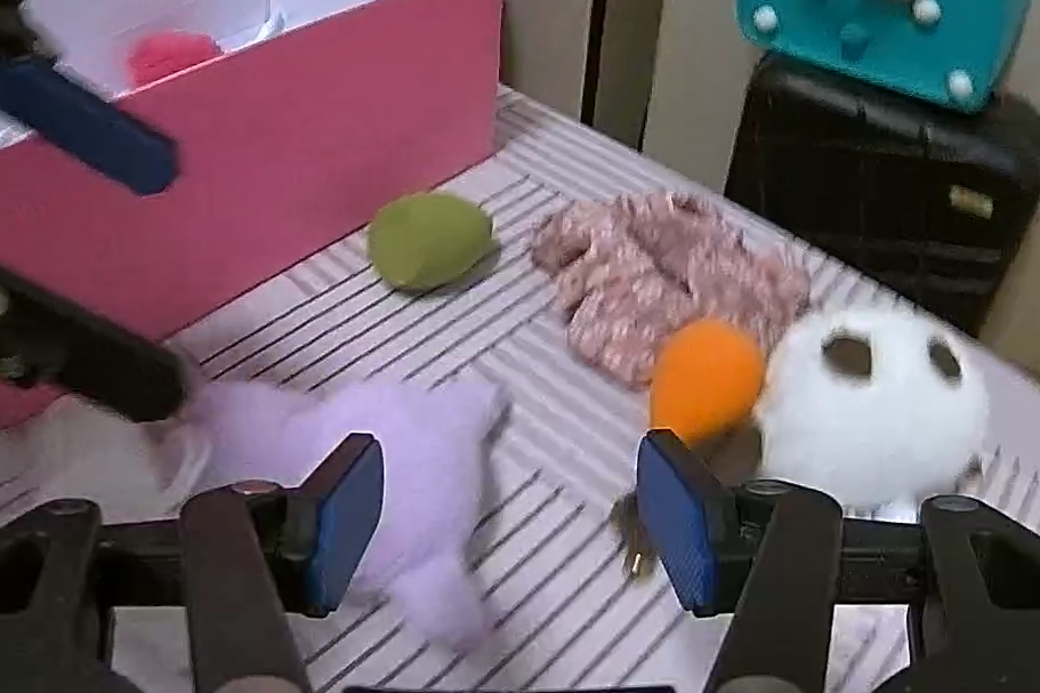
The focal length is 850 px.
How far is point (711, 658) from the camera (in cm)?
23.4
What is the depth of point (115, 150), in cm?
19.9
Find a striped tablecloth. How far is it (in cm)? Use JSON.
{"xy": [521, 293], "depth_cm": 36.4}
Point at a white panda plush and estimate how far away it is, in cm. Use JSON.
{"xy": [875, 408], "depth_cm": 25.2}
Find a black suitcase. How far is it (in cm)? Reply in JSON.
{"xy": [886, 179], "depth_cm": 84.1}
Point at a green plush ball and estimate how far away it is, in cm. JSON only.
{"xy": [429, 242], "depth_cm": 34.7}
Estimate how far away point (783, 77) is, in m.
0.879
